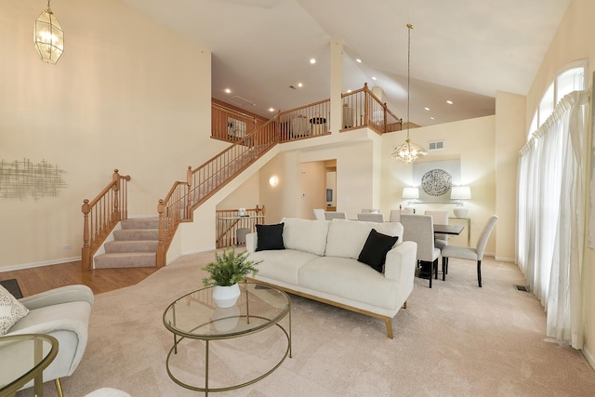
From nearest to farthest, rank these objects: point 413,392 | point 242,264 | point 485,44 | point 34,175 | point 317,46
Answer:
point 413,392, point 242,264, point 485,44, point 34,175, point 317,46

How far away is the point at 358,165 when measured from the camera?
6.63 meters

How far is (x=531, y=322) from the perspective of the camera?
8.02 feet

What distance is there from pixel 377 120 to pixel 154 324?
8100 mm

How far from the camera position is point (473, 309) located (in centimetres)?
273

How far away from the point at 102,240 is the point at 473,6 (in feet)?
21.3

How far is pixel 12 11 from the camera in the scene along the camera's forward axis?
4172 mm

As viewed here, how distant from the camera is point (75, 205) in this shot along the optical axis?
480 cm

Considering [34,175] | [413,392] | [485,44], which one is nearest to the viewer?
[413,392]

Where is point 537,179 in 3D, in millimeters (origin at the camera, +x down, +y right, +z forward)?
(-231, 2985, 3111)

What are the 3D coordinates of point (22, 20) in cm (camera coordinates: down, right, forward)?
(-301, -466, 425)

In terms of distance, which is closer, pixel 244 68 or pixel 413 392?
pixel 413 392

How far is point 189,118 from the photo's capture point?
655cm

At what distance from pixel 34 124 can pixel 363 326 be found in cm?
610

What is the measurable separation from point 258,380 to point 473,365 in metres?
1.53

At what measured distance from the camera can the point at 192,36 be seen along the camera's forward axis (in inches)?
254

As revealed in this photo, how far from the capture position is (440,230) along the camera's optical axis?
3.72 meters

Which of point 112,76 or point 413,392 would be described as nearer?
point 413,392

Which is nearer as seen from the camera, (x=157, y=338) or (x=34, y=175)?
(x=157, y=338)

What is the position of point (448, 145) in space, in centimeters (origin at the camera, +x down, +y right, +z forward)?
(-120, 343, 569)

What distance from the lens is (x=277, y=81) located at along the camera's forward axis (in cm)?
836

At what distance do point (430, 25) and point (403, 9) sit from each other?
45 cm

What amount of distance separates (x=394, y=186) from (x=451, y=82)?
2529 millimetres
